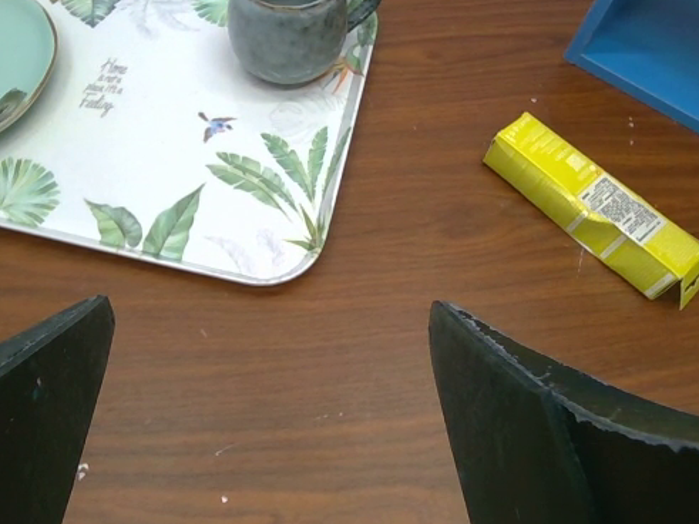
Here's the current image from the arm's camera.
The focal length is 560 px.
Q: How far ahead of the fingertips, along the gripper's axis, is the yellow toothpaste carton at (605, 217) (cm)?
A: Approx. 17.7 cm.
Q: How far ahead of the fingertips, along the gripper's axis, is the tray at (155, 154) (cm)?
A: Approx. 25.0 cm.
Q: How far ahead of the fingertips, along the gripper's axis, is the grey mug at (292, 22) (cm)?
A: Approx. 29.4 cm.
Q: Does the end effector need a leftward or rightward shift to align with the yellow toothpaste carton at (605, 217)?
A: Right.
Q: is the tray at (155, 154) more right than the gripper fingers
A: No.
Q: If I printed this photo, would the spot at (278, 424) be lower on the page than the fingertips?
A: Yes.
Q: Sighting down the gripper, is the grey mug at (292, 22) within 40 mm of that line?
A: No.
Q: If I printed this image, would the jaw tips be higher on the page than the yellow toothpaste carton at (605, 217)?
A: No.
